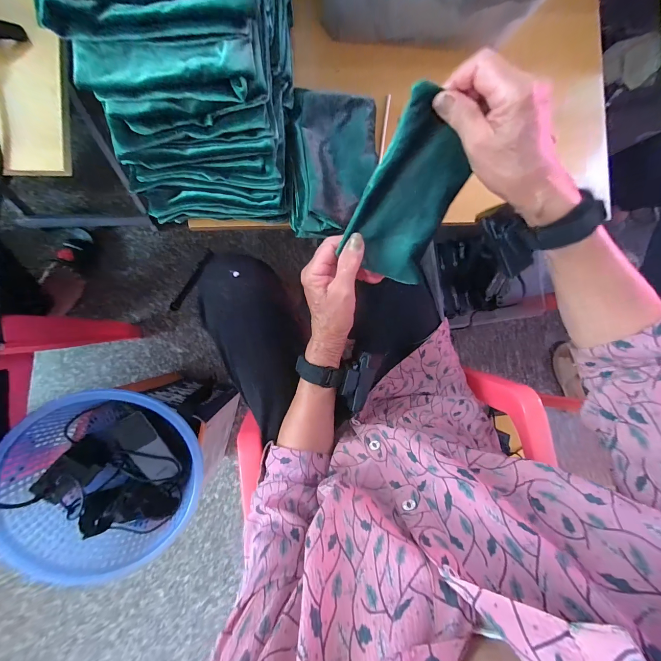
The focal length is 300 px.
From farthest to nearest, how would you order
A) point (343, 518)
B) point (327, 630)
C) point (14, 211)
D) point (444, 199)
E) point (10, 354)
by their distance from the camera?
1. point (14, 211)
2. point (10, 354)
3. point (444, 199)
4. point (343, 518)
5. point (327, 630)

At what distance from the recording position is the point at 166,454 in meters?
0.500

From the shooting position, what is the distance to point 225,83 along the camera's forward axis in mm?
271

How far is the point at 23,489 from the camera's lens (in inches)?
17.65

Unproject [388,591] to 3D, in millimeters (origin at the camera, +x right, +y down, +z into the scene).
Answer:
(38, 169, 192)

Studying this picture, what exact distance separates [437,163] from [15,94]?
0.461m

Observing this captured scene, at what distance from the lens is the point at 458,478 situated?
0.256 metres

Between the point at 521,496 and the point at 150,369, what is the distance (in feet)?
2.883

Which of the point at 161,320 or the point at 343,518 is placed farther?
the point at 161,320

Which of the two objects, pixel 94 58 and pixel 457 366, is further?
pixel 457 366

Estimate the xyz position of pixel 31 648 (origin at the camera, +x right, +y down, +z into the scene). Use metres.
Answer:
(-0.775, 0.824, 0.769)

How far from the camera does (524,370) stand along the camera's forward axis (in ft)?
3.058

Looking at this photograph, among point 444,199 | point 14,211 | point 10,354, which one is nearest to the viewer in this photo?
point 444,199

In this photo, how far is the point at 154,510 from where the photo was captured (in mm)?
498

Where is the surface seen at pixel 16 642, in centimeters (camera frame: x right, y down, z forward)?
(-80.9, 80.2, 76.4)

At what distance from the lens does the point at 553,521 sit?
8.87 inches

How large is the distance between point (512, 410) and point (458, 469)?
24.7cm

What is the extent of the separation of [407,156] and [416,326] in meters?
0.300

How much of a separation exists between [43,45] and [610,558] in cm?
69.5

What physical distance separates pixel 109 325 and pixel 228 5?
806mm

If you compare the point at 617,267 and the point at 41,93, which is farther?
the point at 41,93

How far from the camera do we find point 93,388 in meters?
0.804

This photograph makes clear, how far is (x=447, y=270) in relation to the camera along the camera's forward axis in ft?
2.898
